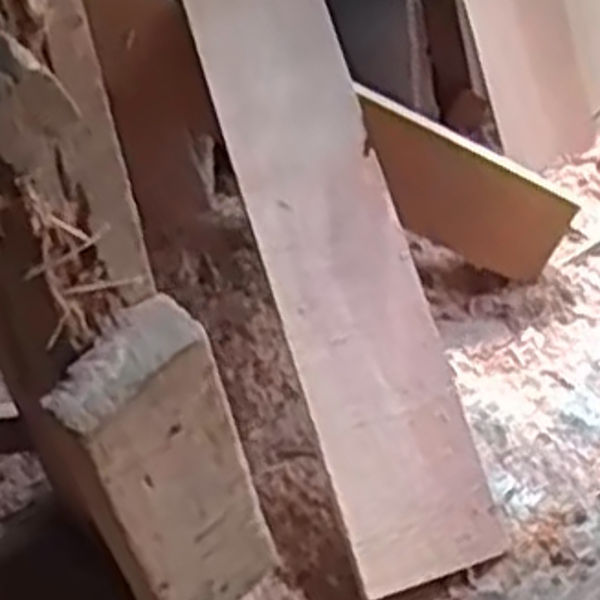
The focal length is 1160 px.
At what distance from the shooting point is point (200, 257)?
87.2 centimetres

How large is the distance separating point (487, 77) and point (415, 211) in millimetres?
147

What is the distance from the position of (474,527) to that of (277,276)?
0.678ft

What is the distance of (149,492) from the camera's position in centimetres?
55.6

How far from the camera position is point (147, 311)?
0.526 meters

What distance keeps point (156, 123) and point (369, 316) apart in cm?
21.4

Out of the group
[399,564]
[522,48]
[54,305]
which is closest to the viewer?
[54,305]

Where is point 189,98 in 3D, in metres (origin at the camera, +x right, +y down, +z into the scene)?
(-0.081, -0.149, 0.849)

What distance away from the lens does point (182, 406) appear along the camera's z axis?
0.536m

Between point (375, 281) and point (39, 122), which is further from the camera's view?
point (375, 281)

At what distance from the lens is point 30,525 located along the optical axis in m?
0.755

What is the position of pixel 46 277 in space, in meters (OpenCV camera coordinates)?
(-0.103, -0.009, 0.474)

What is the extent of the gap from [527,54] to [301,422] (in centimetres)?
39.1

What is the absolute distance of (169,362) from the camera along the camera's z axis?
51.1cm

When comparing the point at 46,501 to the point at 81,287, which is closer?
the point at 81,287

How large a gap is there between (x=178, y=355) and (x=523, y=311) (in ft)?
1.464

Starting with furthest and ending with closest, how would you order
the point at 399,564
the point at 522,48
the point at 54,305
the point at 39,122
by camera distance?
1. the point at 522,48
2. the point at 399,564
3. the point at 54,305
4. the point at 39,122

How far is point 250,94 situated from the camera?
791mm

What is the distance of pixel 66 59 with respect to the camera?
419 mm

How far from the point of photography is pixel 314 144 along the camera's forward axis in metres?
0.800

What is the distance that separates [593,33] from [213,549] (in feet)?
2.156

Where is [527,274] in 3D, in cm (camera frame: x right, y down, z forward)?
(17.9, -2.0, 90.7)

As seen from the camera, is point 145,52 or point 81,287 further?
point 145,52
